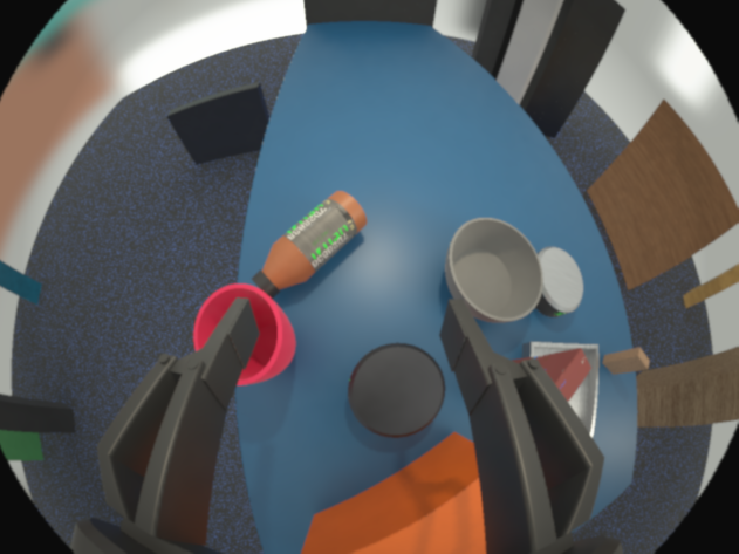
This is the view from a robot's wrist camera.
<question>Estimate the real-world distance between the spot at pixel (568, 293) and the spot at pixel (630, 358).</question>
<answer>14.0 centimeters</answer>
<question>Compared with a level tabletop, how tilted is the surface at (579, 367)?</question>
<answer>0°</answer>
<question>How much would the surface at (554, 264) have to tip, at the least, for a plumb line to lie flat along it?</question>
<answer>90°</answer>
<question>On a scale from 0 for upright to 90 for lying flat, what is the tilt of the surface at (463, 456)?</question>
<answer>0°</answer>
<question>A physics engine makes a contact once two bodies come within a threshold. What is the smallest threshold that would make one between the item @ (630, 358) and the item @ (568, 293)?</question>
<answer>10.9 centimeters</answer>
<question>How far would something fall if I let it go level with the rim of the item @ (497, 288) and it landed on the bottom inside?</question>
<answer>4.3 centimeters</answer>
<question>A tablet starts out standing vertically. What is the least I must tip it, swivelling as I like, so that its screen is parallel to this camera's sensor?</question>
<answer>69°</answer>
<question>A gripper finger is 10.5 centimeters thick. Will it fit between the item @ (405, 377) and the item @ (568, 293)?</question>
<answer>yes</answer>
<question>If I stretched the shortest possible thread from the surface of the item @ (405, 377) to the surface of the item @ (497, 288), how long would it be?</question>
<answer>5.5 centimeters</answer>
